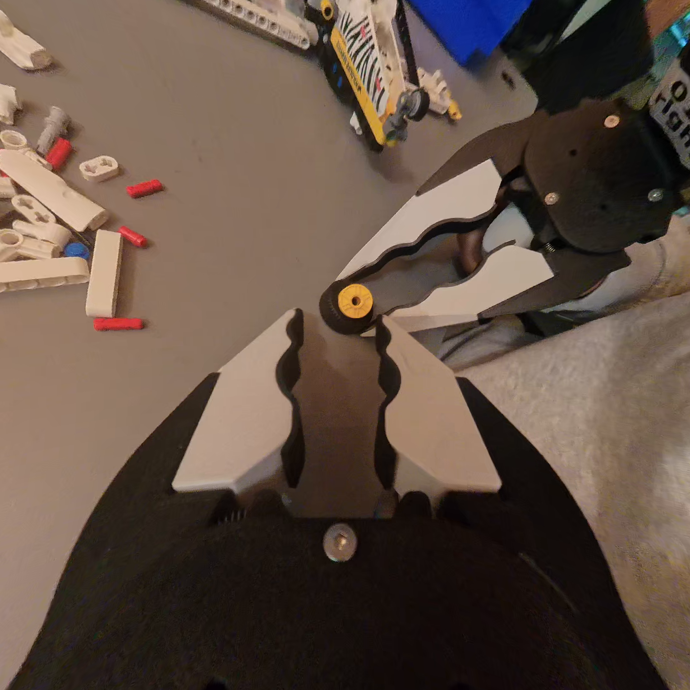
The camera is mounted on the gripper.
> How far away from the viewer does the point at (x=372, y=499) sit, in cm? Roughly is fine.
15 cm
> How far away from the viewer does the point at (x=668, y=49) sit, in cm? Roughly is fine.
340 cm
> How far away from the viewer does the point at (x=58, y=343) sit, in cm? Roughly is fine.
11 cm
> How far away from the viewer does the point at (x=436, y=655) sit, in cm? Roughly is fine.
4 cm
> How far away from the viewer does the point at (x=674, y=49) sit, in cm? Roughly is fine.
341 cm
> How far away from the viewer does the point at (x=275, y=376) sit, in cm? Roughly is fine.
9 cm
